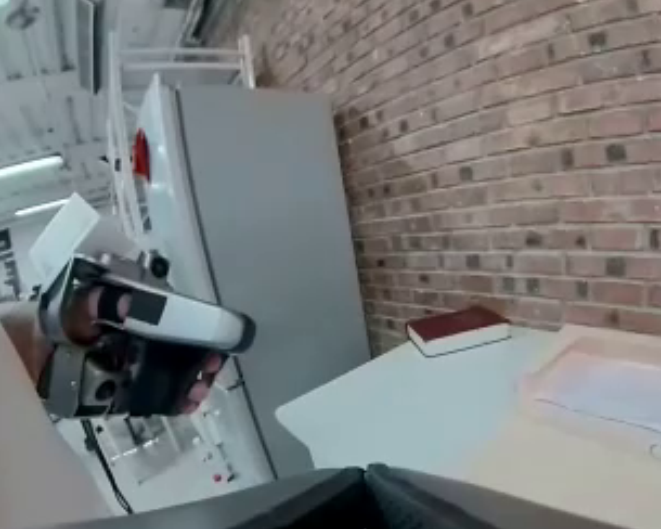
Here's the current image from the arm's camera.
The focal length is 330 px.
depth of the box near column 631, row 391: 41 centimetres
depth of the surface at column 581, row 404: 43 centimetres
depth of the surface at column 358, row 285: 124 centimetres
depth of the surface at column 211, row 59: 156 centimetres
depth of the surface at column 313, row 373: 110 centimetres
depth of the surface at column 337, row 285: 118 centimetres
